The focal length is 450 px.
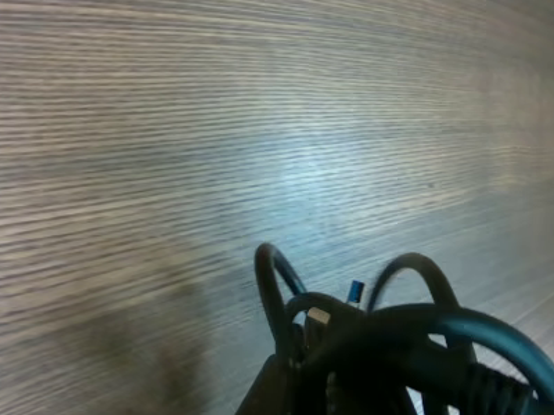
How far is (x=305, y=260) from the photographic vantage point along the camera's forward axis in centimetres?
23.1

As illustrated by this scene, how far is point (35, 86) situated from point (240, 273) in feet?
0.35

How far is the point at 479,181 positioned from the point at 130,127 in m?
0.27

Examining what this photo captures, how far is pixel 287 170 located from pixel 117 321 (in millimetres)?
102

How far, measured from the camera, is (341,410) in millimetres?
66

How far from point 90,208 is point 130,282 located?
0.03 meters

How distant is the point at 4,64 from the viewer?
0.15 metres

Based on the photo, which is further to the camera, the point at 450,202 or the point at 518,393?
the point at 450,202

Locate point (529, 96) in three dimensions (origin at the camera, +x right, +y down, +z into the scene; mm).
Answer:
(224, -99, 384)

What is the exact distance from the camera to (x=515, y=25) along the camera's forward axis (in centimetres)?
36.4

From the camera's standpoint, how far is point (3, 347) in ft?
0.50

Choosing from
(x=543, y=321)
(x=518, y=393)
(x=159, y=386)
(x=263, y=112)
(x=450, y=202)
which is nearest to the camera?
(x=518, y=393)

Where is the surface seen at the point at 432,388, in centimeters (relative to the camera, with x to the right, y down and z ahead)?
(2.9, 3.4, 8.1)

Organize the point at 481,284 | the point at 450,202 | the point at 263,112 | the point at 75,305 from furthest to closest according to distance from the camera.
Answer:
the point at 481,284 > the point at 450,202 > the point at 263,112 > the point at 75,305

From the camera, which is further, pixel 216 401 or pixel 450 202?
pixel 450 202

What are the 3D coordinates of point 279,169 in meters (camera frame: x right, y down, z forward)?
(0.001, -0.018, 0.219)

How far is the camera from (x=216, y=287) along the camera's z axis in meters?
0.20

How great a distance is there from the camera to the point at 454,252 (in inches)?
12.54

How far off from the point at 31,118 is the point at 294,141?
0.372 ft

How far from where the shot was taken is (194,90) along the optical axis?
19.1 centimetres

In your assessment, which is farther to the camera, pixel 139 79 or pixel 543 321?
pixel 543 321

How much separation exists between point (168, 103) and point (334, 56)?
0.327 ft

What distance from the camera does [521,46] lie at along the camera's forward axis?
371 millimetres
